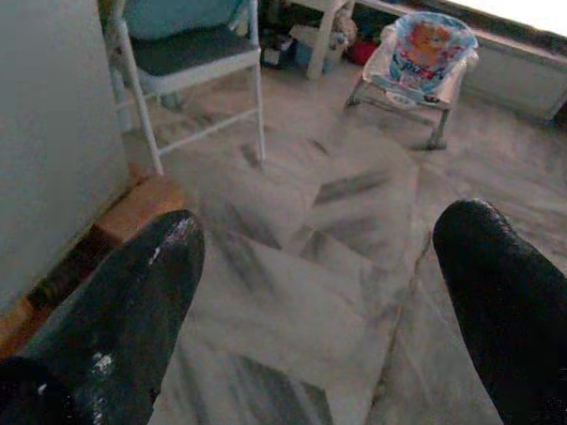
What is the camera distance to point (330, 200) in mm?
1264

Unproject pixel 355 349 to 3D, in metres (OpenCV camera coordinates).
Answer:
(0.172, 0.329, 0.908)

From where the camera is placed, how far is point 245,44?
1061 mm

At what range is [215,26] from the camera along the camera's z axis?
1.092 metres

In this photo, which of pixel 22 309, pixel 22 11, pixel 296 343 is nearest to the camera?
pixel 22 11

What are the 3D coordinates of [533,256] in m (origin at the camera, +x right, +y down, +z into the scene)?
(0.049, 0.009, 0.073)

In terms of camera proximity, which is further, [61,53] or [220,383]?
[220,383]

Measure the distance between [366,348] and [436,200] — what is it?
2.261ft

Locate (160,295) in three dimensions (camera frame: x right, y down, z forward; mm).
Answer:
(-24, 16, 75)

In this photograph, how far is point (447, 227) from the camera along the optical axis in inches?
3.77

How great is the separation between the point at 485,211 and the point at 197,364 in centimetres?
84.0

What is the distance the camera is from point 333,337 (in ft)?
3.015

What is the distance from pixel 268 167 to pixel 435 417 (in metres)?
0.873

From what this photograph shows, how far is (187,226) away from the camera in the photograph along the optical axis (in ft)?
0.306

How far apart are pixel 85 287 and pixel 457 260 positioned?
7.8 centimetres

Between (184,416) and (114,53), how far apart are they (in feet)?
2.585

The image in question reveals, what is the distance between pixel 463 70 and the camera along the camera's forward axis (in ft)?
5.230

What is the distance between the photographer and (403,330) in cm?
96.5

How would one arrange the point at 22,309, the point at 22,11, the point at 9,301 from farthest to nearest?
the point at 22,309 → the point at 9,301 → the point at 22,11

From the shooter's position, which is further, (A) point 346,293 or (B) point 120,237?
(A) point 346,293

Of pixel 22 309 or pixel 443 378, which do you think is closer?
pixel 22 309

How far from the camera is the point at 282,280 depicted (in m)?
1.002
